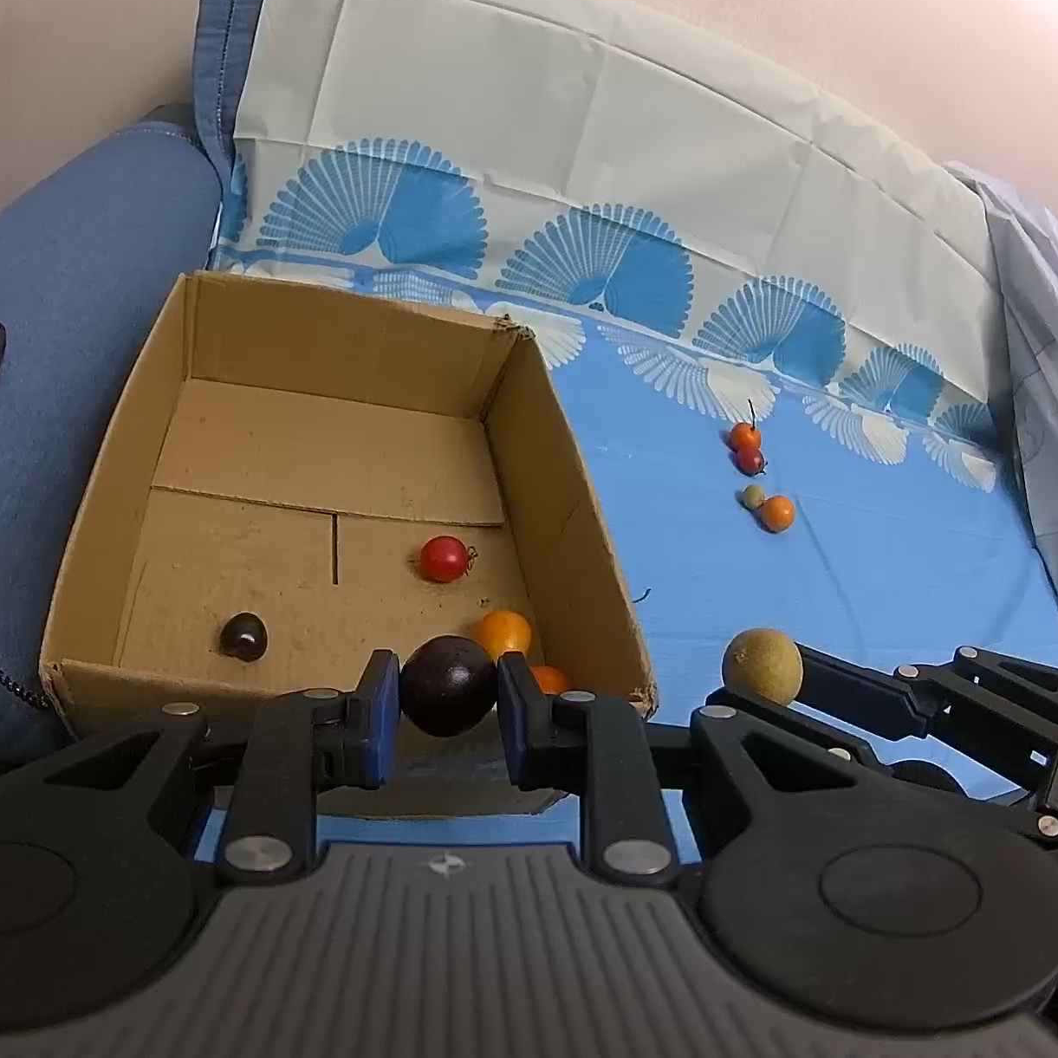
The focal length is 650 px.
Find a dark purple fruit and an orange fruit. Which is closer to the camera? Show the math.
Dark purple fruit: at (448, 684), depth ≈ 13.7 cm
Orange fruit: at (501, 633), depth ≈ 37.4 cm
Depths: 13.7 < 37.4
Closer to the camera: dark purple fruit
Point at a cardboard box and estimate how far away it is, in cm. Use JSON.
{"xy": [294, 434], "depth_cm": 48.9}
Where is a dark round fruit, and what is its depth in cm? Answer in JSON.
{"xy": [241, 637], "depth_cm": 33.7}
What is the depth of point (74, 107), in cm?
69.8
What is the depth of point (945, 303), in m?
0.805
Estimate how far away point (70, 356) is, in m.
0.339
